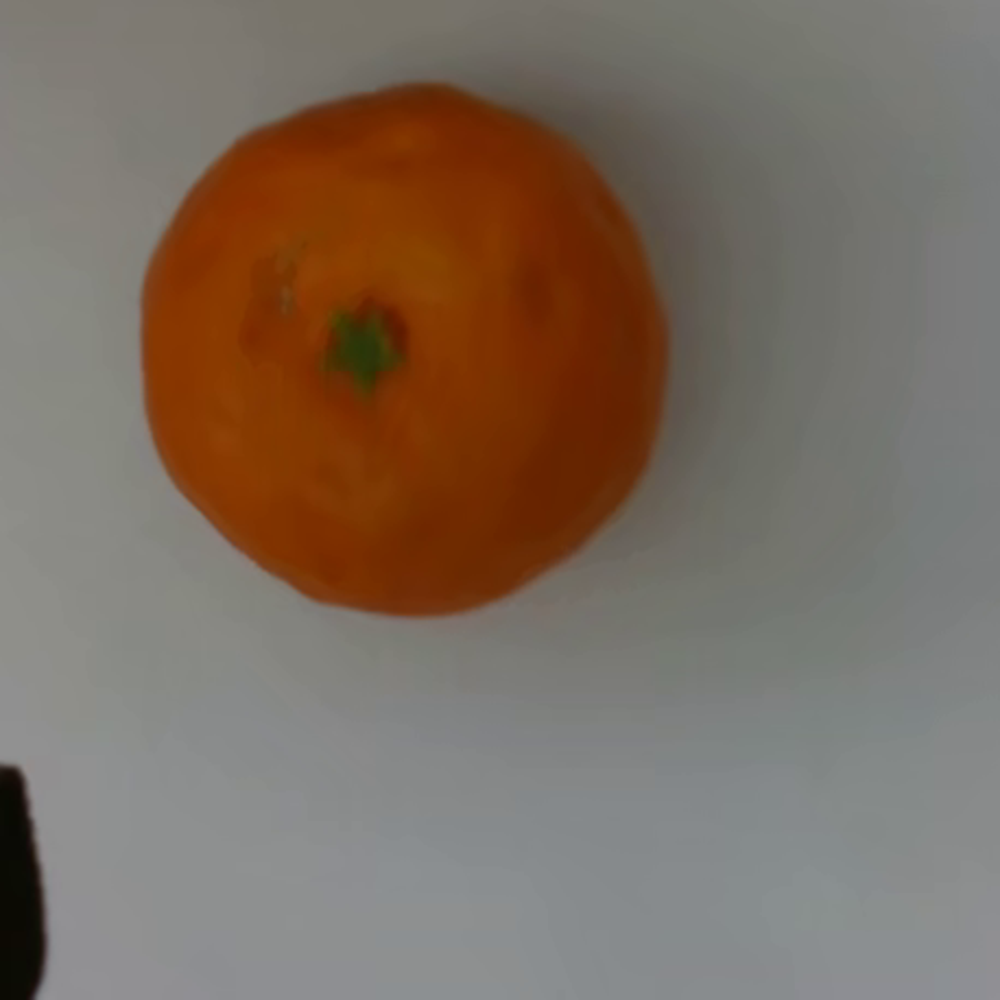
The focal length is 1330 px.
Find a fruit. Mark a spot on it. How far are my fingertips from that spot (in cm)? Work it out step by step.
Where the fingertips would meet: pixel (548, 811), depth ≈ 12.0 cm
Fruit: pixel (407, 328), depth ≈ 17.4 cm
Ahead = object depth - fingertip depth = 17.4 - 12.0 = 5.4 cm
Right of the fingertips ≈ -1.7 cm
Down from the fingertips ≈ -5.0 cm
Straight-line distance = √(ahead² + right² + down²) = √(5.4² + (-1.7)² + (-5.0)²) = 7.6 cm
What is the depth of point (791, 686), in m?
0.23
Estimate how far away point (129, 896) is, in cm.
23.6
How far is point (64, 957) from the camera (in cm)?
23.7
